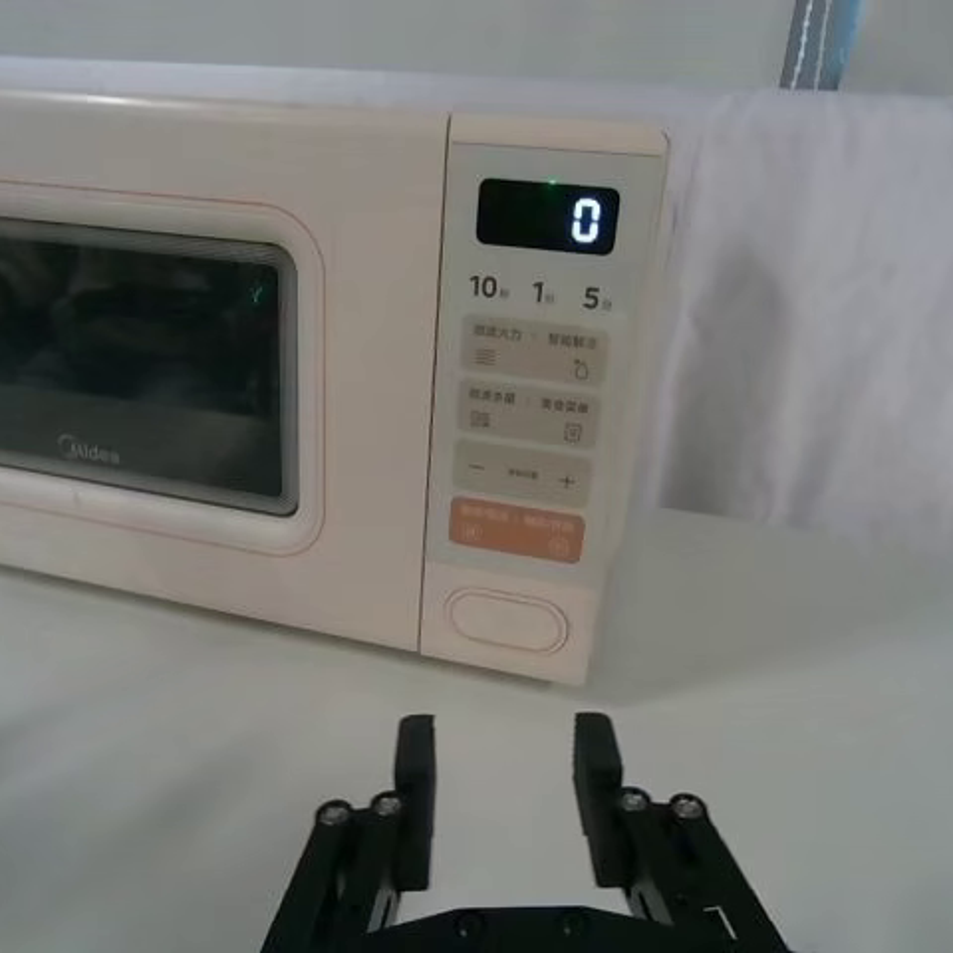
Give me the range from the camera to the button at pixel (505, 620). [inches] The camera is 14.1 inches from the button at pixel (505, 620).
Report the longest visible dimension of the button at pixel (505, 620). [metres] 0.056 metres or so.
